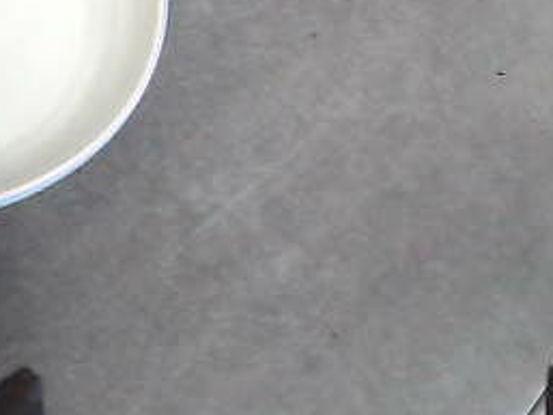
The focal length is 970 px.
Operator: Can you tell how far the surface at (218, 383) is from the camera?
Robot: Estimated at 35.5 centimeters.
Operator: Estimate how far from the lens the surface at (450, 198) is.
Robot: It's about 42.6 centimeters away.
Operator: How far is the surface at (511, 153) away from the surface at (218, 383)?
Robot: approx 18.3 centimeters
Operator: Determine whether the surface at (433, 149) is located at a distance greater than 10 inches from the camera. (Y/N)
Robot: Y.
